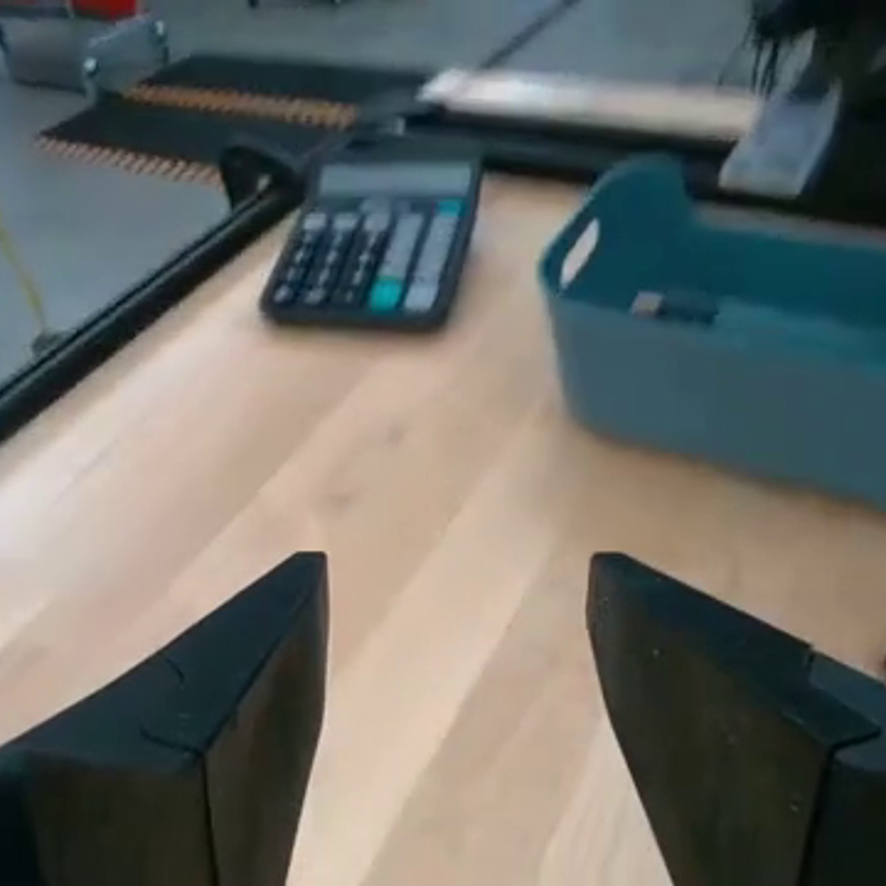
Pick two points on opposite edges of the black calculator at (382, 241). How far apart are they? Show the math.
True span ≈ 11.4 cm
Edges: (292, 236), (466, 246)
Span in the image = √((466 - 292)² + (246 - 236)²) = 174 px
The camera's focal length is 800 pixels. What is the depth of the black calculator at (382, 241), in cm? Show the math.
Depth = focal length × true span / span in the image = 800 × 11.4 / 174 = 52.4 cm
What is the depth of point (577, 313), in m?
0.327
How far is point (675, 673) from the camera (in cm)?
8.2
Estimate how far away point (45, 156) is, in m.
3.202
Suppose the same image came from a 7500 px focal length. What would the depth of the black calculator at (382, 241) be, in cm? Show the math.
Depth = focal length × true span / span in the image = 7500 × 11.4 / 174 = 491.4 cm
